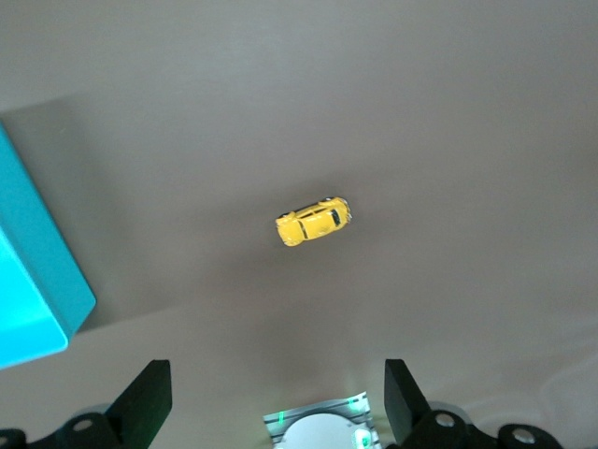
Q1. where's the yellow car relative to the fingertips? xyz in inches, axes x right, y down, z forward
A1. (1.7, -3.1, 13.6)

